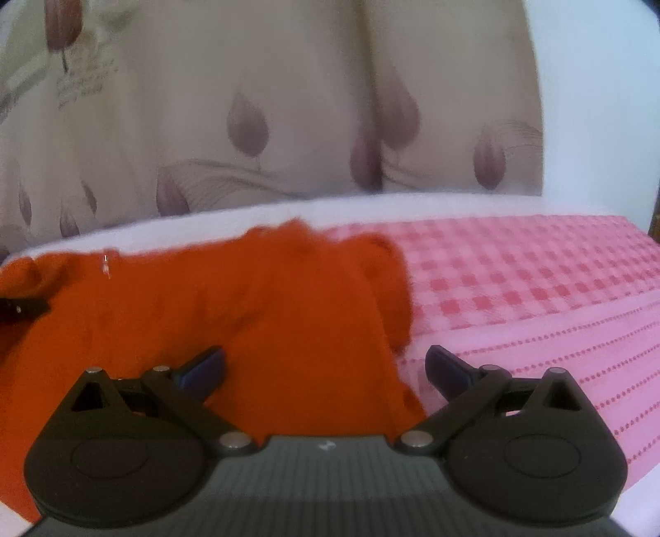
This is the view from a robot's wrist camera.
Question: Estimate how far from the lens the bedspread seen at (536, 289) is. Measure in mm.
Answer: 198 millimeters, roughly.

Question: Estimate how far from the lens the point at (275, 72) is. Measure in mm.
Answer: 319 millimeters, roughly.

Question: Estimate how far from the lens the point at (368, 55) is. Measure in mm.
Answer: 312 millimeters, roughly.

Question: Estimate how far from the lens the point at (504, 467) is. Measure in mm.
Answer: 42 millimeters, roughly.

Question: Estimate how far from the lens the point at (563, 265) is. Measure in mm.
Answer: 217 millimeters, roughly.

